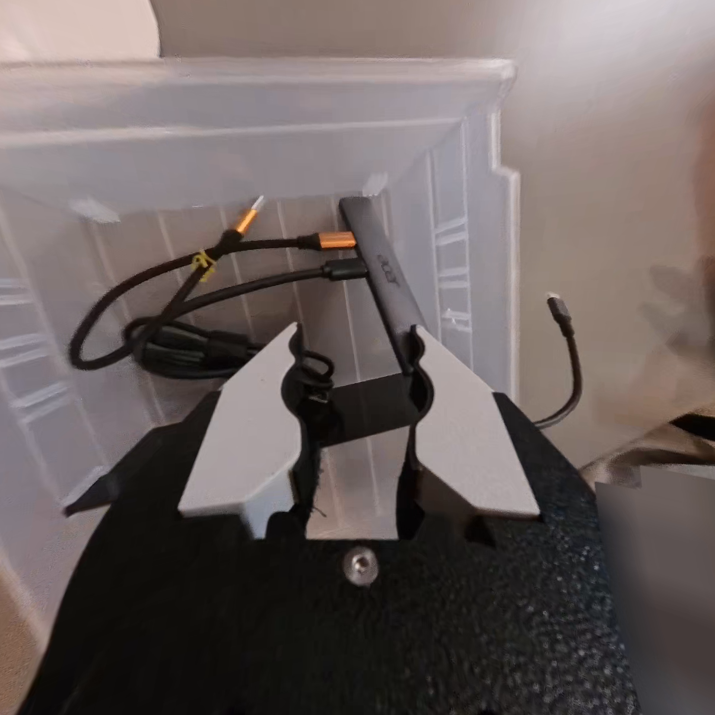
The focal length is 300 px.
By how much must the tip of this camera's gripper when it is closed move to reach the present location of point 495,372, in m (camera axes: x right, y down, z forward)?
(0.069, 0.023, -0.003)

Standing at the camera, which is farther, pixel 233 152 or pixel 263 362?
pixel 233 152

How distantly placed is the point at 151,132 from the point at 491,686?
0.169 metres

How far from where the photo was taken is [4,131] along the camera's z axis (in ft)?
0.307

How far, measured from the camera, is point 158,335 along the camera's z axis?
0.183 metres

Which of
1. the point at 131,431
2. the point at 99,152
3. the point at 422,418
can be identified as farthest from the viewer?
the point at 131,431

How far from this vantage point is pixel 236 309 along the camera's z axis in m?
0.200

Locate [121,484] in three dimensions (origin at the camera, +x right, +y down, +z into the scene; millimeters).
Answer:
(-113, 61, 144)

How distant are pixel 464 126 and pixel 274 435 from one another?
15.1cm

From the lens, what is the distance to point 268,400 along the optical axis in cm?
8.9

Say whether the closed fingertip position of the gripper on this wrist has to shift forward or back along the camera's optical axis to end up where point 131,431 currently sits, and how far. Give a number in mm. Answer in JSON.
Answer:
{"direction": "forward", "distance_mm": 29}

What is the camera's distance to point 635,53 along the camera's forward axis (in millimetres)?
221

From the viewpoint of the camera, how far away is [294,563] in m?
0.050

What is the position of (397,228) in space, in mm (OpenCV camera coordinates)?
(27, -90, 208)

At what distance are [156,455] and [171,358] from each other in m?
0.134

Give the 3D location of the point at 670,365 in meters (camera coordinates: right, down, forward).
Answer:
(0.324, 0.009, 0.310)

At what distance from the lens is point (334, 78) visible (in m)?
0.097

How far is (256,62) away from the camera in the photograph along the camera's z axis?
92 mm

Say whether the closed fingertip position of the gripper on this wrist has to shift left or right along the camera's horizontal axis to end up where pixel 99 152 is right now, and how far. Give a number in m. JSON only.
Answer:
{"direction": "left", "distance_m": 0.099}

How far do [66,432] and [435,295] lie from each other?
200mm

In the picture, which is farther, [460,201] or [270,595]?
[460,201]

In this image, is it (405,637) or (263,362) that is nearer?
(405,637)

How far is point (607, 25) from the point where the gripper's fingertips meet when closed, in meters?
0.288

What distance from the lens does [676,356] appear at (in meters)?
0.309

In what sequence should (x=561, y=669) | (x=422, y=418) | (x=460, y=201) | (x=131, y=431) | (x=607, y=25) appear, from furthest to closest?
(x=607, y=25), (x=131, y=431), (x=460, y=201), (x=422, y=418), (x=561, y=669)

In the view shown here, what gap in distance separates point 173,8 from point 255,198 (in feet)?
0.317

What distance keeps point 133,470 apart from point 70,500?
2.5 cm
